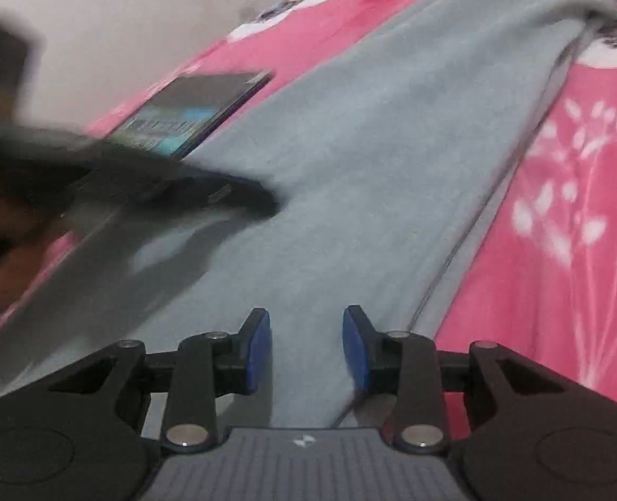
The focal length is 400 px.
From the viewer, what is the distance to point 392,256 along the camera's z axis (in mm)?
151

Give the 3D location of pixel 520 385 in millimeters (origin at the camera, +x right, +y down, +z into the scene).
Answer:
(48, 30, 77)

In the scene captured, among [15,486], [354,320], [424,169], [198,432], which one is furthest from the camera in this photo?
[424,169]

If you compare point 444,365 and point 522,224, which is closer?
point 444,365

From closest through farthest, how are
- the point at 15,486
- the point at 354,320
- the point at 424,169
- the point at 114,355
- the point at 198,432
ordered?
the point at 15,486 < the point at 198,432 < the point at 114,355 < the point at 354,320 < the point at 424,169

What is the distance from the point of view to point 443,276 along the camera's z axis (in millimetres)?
146

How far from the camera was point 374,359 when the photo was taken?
0.097m

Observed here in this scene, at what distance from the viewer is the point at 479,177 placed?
0.532 ft

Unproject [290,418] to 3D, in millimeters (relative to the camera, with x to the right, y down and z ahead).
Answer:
(-6, 56, 124)

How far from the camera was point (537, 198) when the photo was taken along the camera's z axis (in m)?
0.165

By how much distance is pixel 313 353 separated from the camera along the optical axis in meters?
0.136

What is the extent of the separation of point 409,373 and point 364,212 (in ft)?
0.316

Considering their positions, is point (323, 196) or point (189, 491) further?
point (323, 196)

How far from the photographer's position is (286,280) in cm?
15.7

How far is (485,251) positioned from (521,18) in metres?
0.194

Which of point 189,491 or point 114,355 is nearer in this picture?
point 189,491

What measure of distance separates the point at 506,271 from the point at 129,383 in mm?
144

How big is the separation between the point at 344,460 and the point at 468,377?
0.157 ft

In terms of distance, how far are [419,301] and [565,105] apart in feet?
0.571

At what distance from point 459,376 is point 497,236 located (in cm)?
9.5

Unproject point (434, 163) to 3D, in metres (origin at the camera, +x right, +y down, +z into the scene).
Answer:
(0.058, -0.040, 0.173)

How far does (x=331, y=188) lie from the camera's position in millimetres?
178

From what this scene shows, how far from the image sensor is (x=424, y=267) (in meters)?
0.145
